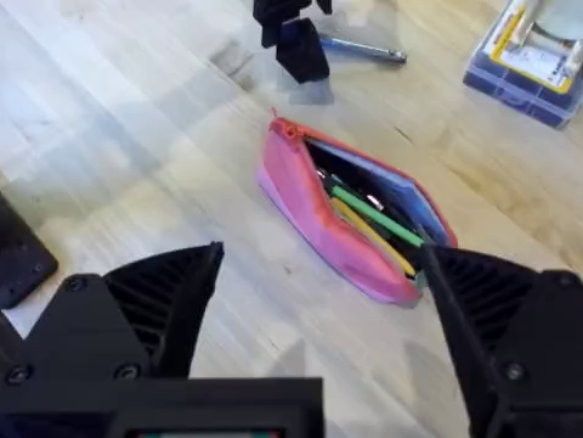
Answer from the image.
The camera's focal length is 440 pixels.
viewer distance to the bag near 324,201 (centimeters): 42.2
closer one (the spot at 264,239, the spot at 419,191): spot at 419,191
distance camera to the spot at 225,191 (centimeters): 51.5
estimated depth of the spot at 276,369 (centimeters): 44.8
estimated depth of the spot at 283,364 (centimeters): 44.9
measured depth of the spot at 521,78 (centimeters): 49.5
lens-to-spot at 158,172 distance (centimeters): 52.9
